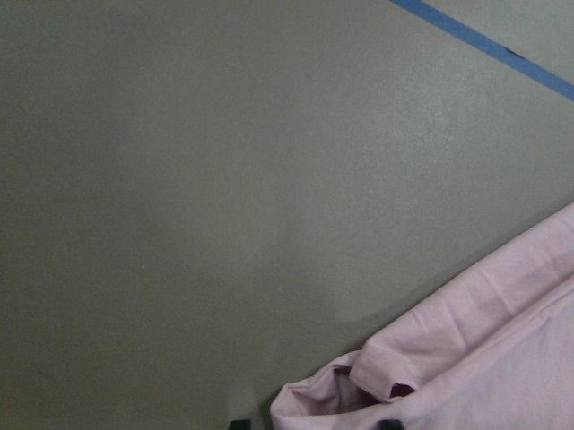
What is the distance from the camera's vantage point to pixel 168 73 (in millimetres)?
188

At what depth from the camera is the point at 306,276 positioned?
0.614ft

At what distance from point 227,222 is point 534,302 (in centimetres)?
15.8

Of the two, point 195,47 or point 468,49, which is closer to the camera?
point 195,47

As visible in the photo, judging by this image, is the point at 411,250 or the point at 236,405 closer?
the point at 236,405

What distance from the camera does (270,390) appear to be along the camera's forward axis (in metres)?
0.17

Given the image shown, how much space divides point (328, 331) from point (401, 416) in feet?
0.14

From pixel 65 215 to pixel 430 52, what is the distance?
19.5 cm

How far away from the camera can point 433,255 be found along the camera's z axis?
0.20 m

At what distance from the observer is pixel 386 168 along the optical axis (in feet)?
0.67

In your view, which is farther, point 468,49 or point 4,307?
point 468,49

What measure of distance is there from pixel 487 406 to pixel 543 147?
0.14 m

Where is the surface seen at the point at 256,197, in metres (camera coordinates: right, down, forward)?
(-0.014, -0.009, 0.188)

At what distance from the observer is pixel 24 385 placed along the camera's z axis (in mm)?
155

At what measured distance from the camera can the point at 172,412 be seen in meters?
0.17

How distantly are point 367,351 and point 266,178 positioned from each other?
8.7cm

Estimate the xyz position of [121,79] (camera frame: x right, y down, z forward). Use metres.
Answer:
(-0.073, -0.061, 0.183)

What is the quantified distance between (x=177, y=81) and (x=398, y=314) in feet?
0.48

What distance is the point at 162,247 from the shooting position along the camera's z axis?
0.575 feet

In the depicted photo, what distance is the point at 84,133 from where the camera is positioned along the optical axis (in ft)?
0.58

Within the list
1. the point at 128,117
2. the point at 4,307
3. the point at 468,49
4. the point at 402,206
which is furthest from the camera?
the point at 468,49

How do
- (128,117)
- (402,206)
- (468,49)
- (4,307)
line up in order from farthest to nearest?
(468,49)
(402,206)
(128,117)
(4,307)

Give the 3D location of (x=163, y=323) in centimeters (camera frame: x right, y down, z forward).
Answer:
(-5.1, 4.4, 17.0)
